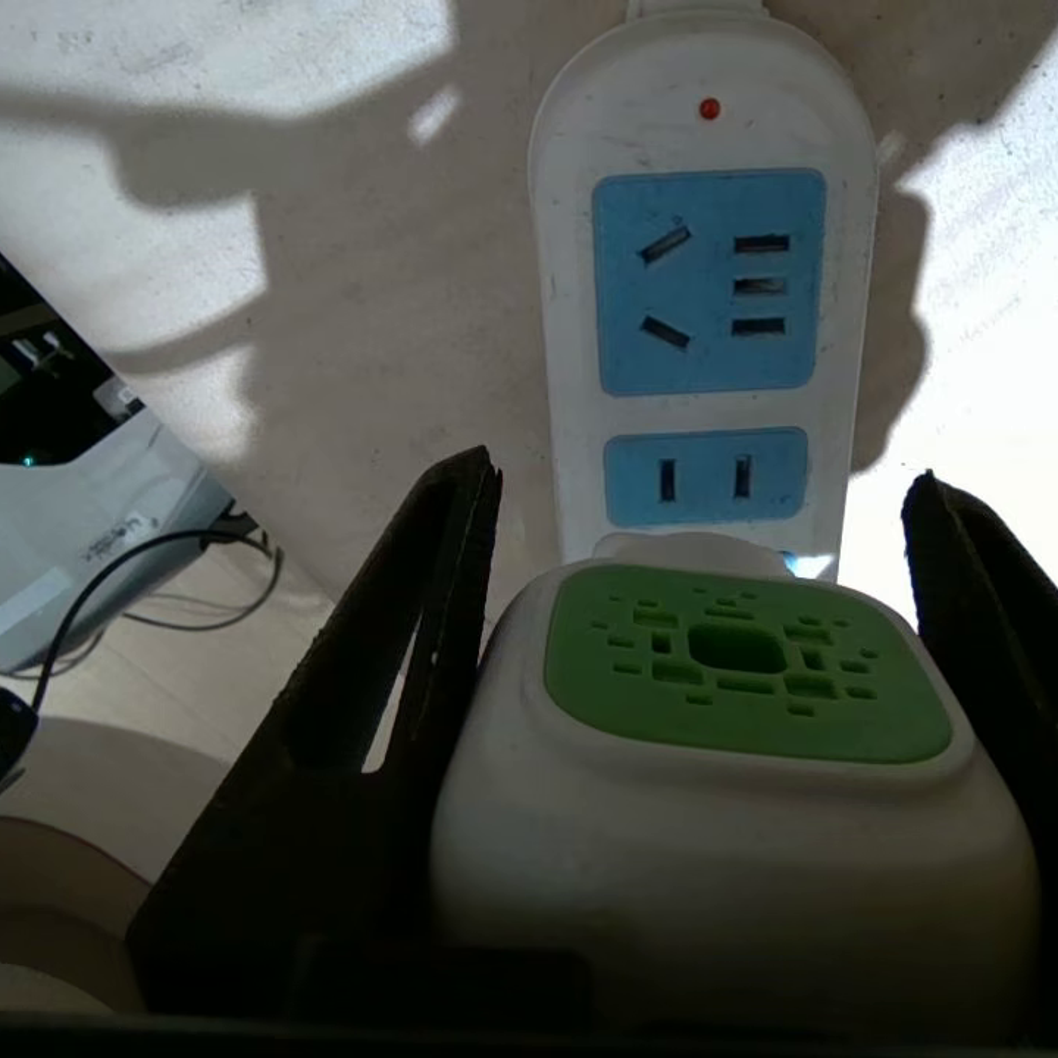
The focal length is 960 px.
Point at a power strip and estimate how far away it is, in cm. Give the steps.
Position in the image: (706, 263)
Opposite edges: (539, 275), (868, 295)
Span in pixels = √((868 - 539)² + (295 - 275)²) = 330 px
Actual span ≈ 5.4 cm
Distance = focal length × actual span / span in pixels = 960 × 5.4 / 330 = 15.7 cm
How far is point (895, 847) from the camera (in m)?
0.072
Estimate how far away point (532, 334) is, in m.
0.192
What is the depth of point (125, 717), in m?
1.308
